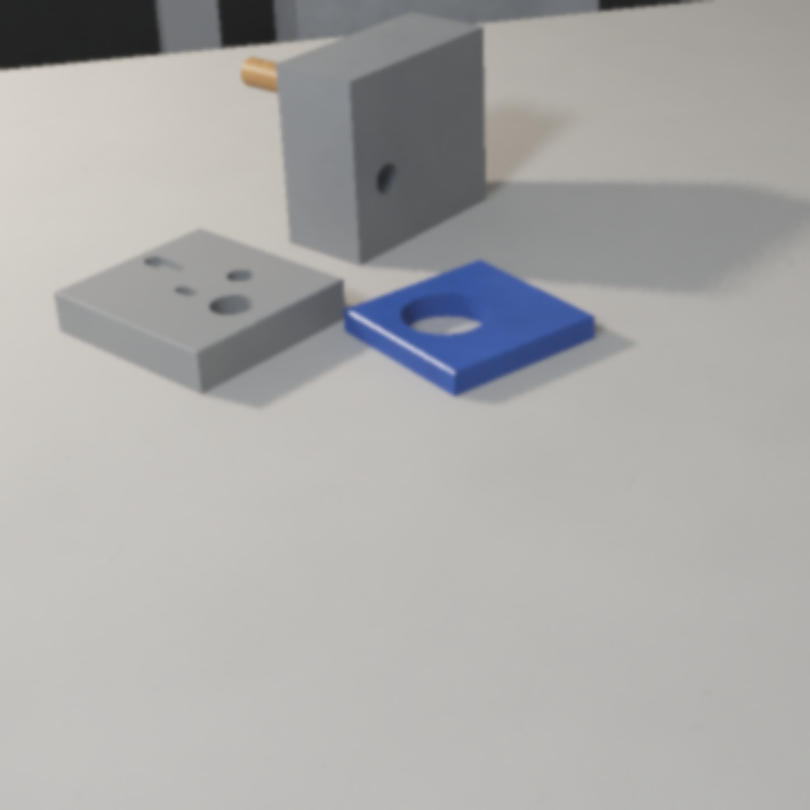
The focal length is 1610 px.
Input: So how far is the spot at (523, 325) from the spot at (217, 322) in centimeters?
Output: About 10 centimeters.
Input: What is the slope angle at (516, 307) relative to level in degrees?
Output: About 0 degrees.
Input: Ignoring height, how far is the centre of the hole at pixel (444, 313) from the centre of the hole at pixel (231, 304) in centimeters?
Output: About 7 centimeters.
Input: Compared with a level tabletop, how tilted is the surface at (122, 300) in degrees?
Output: About 0 degrees.
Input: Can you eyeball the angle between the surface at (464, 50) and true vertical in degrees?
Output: About 1 degree.
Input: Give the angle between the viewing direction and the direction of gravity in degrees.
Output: About 60 degrees.
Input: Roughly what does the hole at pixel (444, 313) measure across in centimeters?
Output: About 3 centimeters.
